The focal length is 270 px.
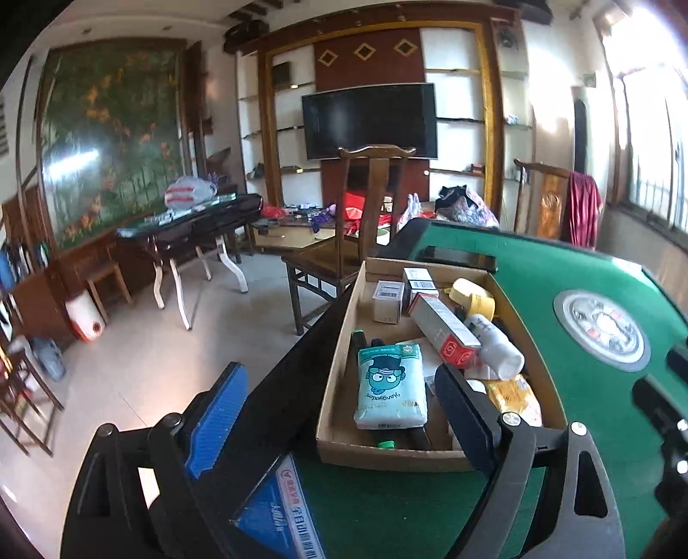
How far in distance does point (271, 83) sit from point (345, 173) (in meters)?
2.34

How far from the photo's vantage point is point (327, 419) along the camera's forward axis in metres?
0.18

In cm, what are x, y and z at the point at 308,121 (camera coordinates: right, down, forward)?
(-30.7, -159.0, 212.3)

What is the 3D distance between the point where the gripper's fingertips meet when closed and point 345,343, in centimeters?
13.1

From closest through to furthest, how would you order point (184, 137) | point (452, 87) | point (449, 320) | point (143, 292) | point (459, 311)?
point (449, 320), point (459, 311), point (452, 87), point (143, 292), point (184, 137)

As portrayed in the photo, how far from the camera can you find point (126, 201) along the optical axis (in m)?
1.90

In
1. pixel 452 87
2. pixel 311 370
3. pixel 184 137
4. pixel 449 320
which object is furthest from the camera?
pixel 184 137

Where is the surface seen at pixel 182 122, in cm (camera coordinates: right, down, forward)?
(-185.1, -196.6, 221.8)

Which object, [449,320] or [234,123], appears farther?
[234,123]

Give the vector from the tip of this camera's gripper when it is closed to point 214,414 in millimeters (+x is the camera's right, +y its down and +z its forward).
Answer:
(-43, 8, -54)

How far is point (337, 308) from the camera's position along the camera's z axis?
36.6 centimetres

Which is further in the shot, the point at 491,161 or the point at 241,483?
the point at 491,161

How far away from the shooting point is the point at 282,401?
0.23m

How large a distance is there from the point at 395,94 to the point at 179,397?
8.477 ft

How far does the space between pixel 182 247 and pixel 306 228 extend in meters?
1.28

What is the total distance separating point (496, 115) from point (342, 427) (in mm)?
2354

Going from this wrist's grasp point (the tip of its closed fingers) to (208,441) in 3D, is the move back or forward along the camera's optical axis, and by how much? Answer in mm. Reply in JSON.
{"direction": "back", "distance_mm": 63}

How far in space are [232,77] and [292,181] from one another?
158.4 centimetres

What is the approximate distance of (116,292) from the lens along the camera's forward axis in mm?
1813

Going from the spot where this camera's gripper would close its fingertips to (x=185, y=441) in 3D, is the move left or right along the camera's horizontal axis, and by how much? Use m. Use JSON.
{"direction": "left", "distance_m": 0.046}

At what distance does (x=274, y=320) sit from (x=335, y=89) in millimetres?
2123

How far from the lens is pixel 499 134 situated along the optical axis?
1.58 metres

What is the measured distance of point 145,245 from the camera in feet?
3.59

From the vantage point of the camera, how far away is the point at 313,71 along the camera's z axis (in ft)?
6.33

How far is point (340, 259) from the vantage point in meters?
1.01

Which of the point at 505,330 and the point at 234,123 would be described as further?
the point at 234,123

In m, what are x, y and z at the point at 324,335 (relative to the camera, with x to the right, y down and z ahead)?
(-0.020, 0.054, 0.315)
